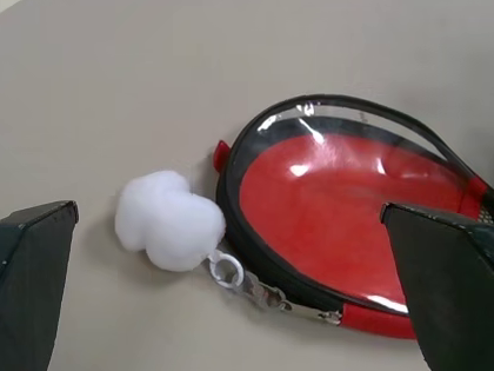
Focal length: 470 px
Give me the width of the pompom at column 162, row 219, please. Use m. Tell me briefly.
Looks like 0.059 metres.
